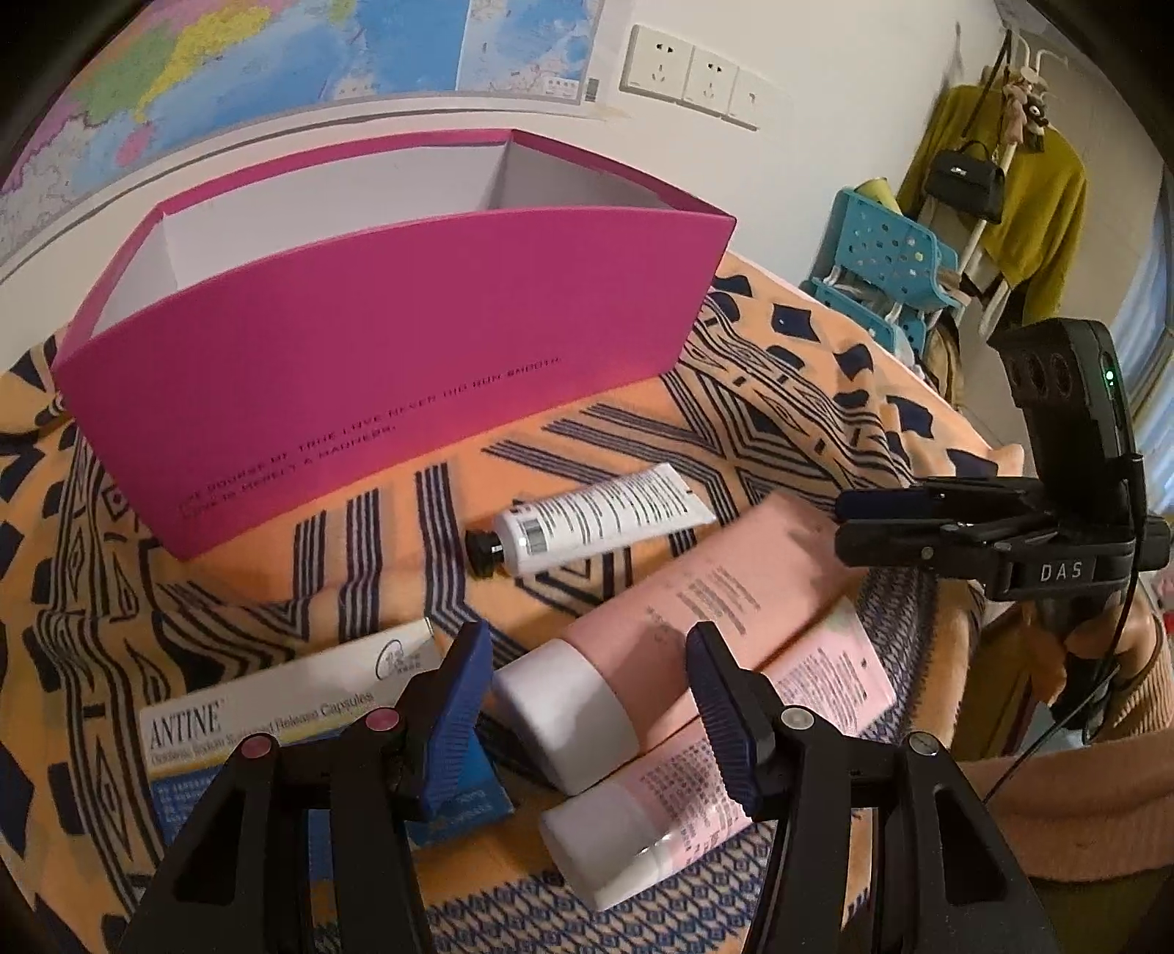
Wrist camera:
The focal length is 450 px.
One statement says the pink box @ x=315, y=319 is right of the image centre; another says it is left. Which should be rejected, the first or the second?
A) the second
B) the first
Answer: B
Relative to the patterned cloth @ x=776, y=395, is the camera's pointing error a leftward one?
A) no
B) yes
Answer: B
If an object sitting exactly at the photo's centre swapped places with the pink box @ x=315, y=319, which way would the pink box @ x=315, y=319 move, left or right?
A) left
B) right
Answer: B
